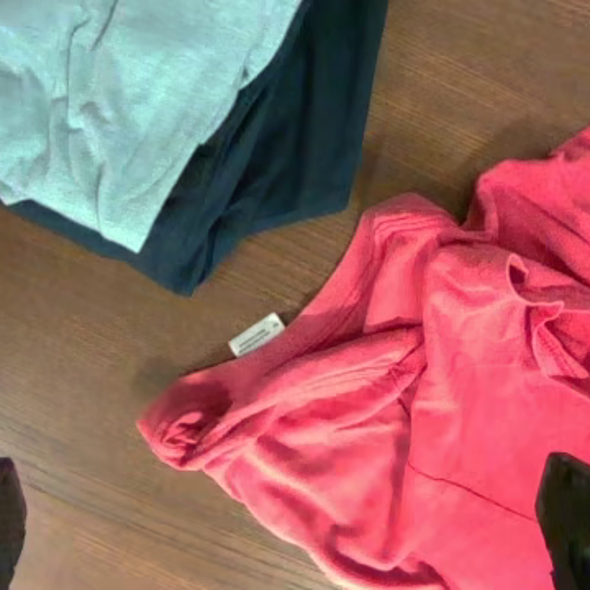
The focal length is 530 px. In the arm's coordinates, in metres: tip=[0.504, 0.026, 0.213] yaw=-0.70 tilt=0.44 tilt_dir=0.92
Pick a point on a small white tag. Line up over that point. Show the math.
Small white tag: at (256, 336)
Spot straight below the gripper: (292, 347)
Error right in the picture ≈ -0.021 m
Error up in the picture ≈ 0.006 m
Picture right, in the arm's axes = (cos(yaw), sin(yaw)) = (cos(-0.70), sin(-0.70)) = (0.765, -0.644)
Picture up, in the arm's axes = (-sin(yaw), cos(yaw)) = (0.644, 0.765)
Move = error right · picture right + error up · picture up = -0.021 · (0.765, -0.644) + 0.006 · (0.644, 0.765) = (-0.012, 0.018) m
Goal = tip + move = (0.504, 0.026) + (-0.012, 0.018) = (0.492, 0.044) m
Distance to move = √((-0.012)² + 0.018²) = 0.022 m
Lined up before the move (within 0.02 m)? 0.022 ≥ 0.02, so no
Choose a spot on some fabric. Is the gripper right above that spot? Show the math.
Fabric: at (267, 177)
Spot straight below the gripper: (292, 347)
Error right in the picture ≈ -0.014 m
Error up in the picture ≈ 0.094 m
Picture right, in the arm's axes = (cos(yaw), sin(yaw)) = (cos(-0.70), sin(-0.70)) = (0.765, -0.644)
Picture up, in the arm's axes = (-sin(yaw), cos(yaw)) = (0.644, 0.765)
Move = error right · picture right + error up · picture up = -0.014 · (0.765, -0.644) + 0.094 · (0.644, 0.765) = (0.050, 0.081) m
Goal = tip + move = (0.504, 0.026) + (0.050, 0.081) = (0.554, 0.107) m
Distance to move = √(0.050² + 0.081²) = 0.095 m
Lined up (within 0.02 m)? 0.095 ≥ 0.02, so no
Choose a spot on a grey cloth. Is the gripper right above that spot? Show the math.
Grey cloth: at (66, 90)
Spot straight below the gripper: (292, 347)
Error right in the picture ≈ -0.103 m
Error up in the picture ≈ 0.122 m
Picture right, in the arm's axes = (cos(yaw), sin(yaw)) = (cos(-0.70), sin(-0.70)) = (0.765, -0.644)
Picture up, in the arm's axes = (-sin(yaw), cos(yaw)) = (0.644, 0.765)
Move = error right · picture right + error up · picture up = -0.103 · (0.765, -0.644) + 0.122 · (0.644, 0.765) = (0.000, 0.160) m
Goal = tip + move = (0.504, 0.026) + (0.000, 0.160) = (0.504, 0.186) m
Distance to move = √(0.000² + 0.160²) = 0.160 m
Lined up (within 0.02 m)? 0.160 ≥ 0.02, so no
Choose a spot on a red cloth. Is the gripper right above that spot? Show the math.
Red cloth: at (576, 326)
Spot straight below the gripper: (292, 347)
Error right in the picture ≈ 0.160 m
Error up in the picture ≈ 0.015 m
Picture right, in the arm's axes = (cos(yaw), sin(yaw)) = (cos(-0.70), sin(-0.70)) = (0.765, -0.644)
Picture up, in the arm's axes = (-sin(yaw), cos(yaw)) = (0.644, 0.765)
Move = error right · picture right + error up · picture up = 0.160 · (0.765, -0.644) + 0.015 · (0.644, 0.765) = (0.132, -0.092) m
Goal = tip + move = (0.504, 0.026) + (0.132, -0.092) = (0.636, -0.066) m
Distance to move = √(0.132² + (-0.092)²) = 0.161 m
Lined up (within 0.02 m)? 0.161 ≥ 0.02, so no
